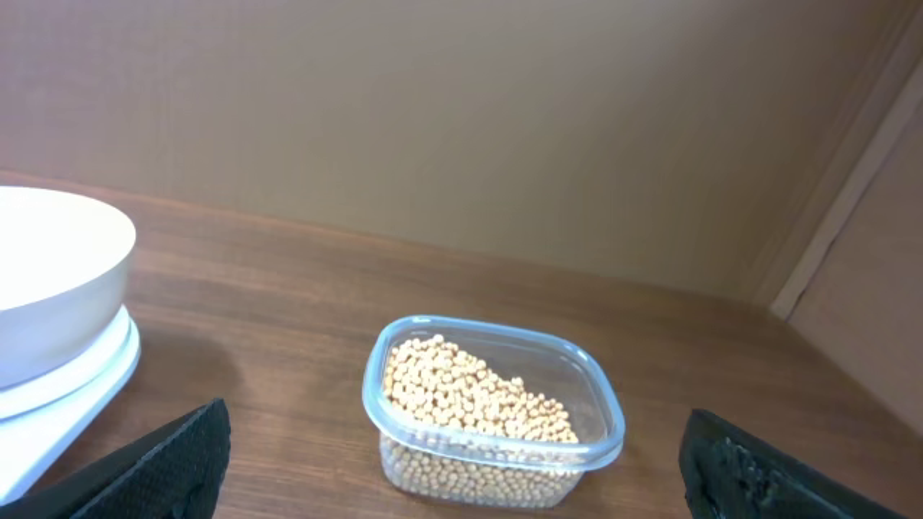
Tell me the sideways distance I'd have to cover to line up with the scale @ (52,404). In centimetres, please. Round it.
23 left

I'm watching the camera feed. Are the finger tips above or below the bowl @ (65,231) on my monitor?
below

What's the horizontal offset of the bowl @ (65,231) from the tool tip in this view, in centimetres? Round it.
28 left

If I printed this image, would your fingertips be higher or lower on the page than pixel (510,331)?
lower

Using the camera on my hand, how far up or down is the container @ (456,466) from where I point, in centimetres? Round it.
14 down

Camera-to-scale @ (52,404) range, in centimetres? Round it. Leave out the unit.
27

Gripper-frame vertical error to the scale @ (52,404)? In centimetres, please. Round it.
12 down

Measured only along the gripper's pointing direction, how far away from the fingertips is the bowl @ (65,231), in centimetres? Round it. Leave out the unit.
24

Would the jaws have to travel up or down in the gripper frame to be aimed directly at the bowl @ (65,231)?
down

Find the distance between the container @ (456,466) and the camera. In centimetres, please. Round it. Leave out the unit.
26

